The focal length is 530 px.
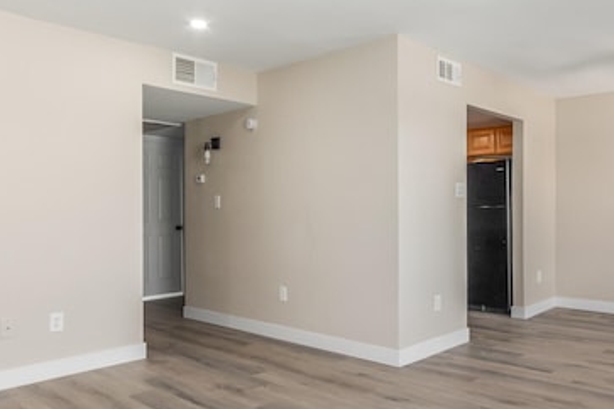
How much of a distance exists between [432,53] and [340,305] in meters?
2.18

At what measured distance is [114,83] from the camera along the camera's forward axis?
4.34 meters

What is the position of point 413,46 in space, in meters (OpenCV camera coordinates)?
(0.83, -1.22, 4.04)

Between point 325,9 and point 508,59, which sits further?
point 508,59

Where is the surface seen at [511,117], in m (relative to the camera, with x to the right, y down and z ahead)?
(2.10, -0.90, 5.19)

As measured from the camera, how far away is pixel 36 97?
4004mm

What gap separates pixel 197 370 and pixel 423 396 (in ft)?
5.55

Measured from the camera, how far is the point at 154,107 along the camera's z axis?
17.9ft

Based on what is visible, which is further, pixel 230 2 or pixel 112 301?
pixel 112 301

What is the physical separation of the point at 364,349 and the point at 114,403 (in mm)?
1730

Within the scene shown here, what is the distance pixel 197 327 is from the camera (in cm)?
555

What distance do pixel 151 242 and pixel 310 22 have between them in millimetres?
4776

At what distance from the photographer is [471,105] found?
469 centimetres

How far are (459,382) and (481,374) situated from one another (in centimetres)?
25

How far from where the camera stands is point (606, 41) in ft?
12.5

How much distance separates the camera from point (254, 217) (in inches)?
203

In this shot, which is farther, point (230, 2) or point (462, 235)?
point (462, 235)

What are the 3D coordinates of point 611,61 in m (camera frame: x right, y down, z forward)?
(2.68, -1.27, 4.33)

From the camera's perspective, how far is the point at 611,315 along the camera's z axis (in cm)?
535

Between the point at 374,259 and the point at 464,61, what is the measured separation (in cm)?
195

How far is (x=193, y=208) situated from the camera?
600 centimetres
